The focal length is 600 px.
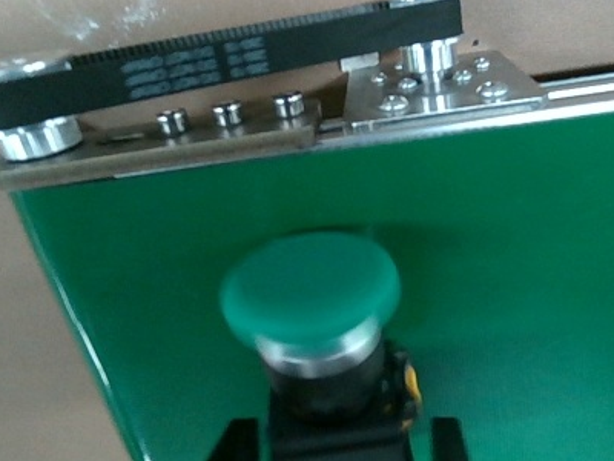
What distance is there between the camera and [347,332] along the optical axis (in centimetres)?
13.0

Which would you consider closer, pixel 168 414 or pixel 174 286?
pixel 174 286

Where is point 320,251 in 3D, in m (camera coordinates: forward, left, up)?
(0.146, -0.003, -0.005)

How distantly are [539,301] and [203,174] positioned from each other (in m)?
0.092

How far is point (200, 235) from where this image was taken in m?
0.151

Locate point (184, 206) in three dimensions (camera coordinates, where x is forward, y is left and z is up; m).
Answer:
(0.148, 0.029, 0.006)

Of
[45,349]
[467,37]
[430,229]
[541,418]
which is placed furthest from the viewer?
[45,349]

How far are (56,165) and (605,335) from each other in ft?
0.486

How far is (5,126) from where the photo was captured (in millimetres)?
144

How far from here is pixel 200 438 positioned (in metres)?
0.183

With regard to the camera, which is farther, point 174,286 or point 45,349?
point 45,349

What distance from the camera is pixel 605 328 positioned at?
154 millimetres

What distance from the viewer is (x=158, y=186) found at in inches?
5.76

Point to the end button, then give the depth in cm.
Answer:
(324, 311), 13.1 cm

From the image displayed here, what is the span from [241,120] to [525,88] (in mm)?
70

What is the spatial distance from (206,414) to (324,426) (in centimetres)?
4.9

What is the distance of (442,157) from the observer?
0.450ft

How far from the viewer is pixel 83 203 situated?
151mm
